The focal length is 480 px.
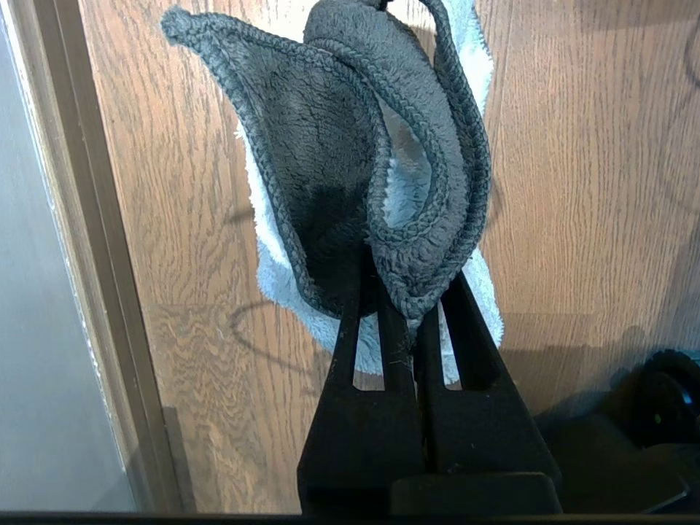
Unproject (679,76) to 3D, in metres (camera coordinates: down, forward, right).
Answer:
(-0.166, 0.414, 0.295)

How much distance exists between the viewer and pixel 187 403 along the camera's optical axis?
1.953 ft

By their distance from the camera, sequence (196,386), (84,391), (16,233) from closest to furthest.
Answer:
(16,233) < (84,391) < (196,386)

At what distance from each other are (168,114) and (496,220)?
0.336 m

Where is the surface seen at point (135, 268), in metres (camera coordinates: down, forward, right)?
(0.007, 0.520, -0.232)

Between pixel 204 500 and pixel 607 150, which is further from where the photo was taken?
pixel 204 500

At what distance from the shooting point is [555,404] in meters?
0.567

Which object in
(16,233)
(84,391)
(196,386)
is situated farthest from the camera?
(196,386)

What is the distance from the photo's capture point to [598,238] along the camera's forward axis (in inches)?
18.94

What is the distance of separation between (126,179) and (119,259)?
0.083 m

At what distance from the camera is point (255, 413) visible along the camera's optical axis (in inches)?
23.43

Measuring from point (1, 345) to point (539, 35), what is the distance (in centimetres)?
50.8

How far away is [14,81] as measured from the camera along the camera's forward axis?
1.207ft

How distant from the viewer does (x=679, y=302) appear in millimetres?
505

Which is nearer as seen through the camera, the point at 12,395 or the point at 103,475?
the point at 12,395

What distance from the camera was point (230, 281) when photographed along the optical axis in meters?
0.522

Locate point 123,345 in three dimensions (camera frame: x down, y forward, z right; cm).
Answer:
(8.9, 51.1, -24.1)

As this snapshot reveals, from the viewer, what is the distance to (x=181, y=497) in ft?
2.196

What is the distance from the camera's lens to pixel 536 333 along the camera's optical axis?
53.0 cm

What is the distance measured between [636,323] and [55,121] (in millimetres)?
605

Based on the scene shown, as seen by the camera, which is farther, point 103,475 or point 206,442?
point 206,442

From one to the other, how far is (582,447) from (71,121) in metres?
0.557

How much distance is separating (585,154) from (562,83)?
7.1cm
